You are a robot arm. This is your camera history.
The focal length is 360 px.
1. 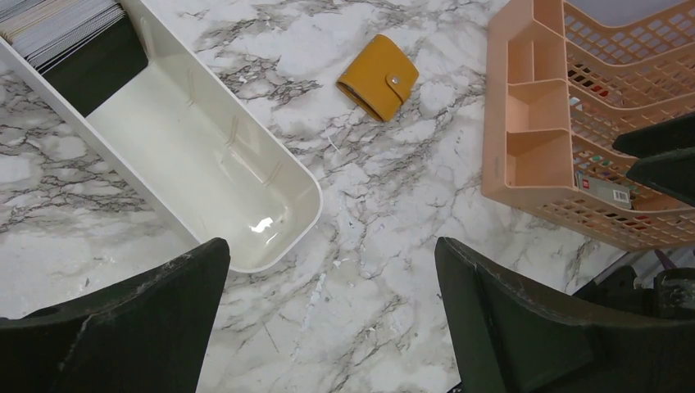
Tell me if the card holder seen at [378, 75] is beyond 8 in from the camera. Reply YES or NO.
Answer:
YES
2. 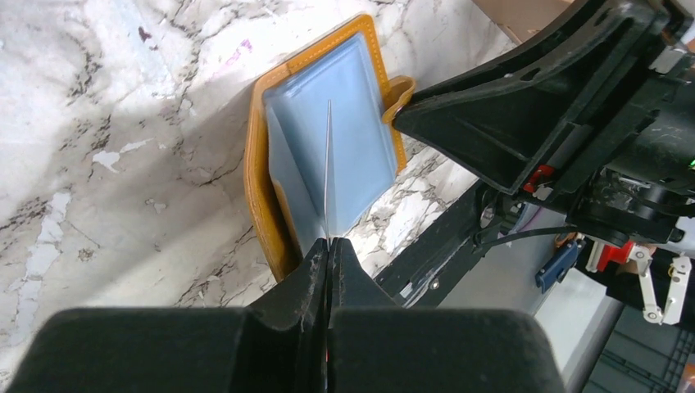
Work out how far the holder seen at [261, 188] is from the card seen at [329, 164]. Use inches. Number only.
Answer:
2.2
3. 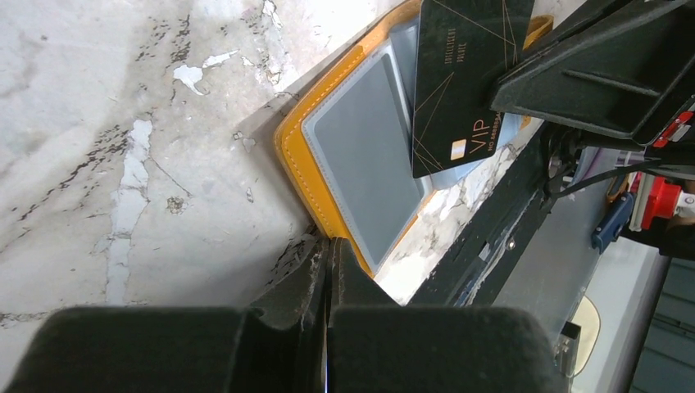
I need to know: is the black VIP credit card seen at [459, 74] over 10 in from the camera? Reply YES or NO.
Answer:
NO
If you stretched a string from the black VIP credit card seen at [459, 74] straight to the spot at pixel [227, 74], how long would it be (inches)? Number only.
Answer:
4.1
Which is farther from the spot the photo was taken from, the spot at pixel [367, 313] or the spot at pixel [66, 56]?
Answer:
spot at pixel [66, 56]
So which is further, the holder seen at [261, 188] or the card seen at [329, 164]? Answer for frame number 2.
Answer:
card
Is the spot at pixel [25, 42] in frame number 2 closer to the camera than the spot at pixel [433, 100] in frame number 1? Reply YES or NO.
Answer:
YES
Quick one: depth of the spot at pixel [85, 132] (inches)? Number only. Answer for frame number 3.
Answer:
3.5
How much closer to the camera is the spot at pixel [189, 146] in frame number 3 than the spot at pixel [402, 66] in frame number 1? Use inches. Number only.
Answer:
14.0
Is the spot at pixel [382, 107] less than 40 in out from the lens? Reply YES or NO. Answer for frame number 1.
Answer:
YES
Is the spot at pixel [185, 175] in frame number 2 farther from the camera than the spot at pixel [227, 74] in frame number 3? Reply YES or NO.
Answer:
YES
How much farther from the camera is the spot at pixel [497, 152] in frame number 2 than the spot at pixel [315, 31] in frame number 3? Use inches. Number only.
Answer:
2.7
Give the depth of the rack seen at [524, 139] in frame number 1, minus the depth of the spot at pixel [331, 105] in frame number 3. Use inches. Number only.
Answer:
13.7
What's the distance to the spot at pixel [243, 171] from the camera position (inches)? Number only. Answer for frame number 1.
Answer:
14.0
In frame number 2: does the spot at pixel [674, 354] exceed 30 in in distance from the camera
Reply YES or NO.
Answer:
YES
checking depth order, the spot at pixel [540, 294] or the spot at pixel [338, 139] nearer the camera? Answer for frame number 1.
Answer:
spot at pixel [540, 294]
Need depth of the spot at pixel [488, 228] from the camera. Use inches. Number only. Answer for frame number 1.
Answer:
18.4
